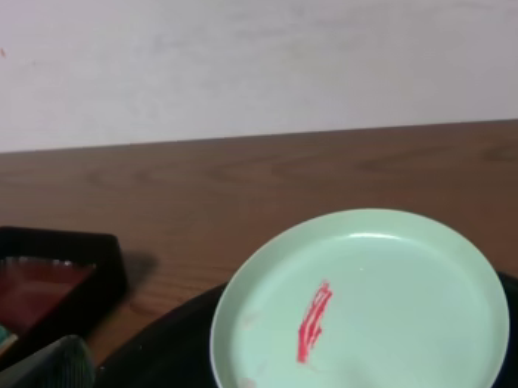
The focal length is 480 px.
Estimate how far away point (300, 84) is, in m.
0.615
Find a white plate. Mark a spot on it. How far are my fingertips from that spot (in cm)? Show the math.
Where the fingertips would meet: pixel (313, 368), depth ≈ 9.5 cm
White plate: pixel (353, 381), depth ≈ 28.2 cm
Forward = object depth - fingertip depth = 28.2 - 9.5 = 18.7 cm
Right of the fingertips ≈ 2.3 cm
Down from the fingertips ≈ 7.6 cm
Distance = √(forward² + right² + down²) = √(18.7² + 2.3² + 7.6²) = 20.3 cm
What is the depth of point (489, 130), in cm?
57.1
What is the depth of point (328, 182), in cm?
52.2
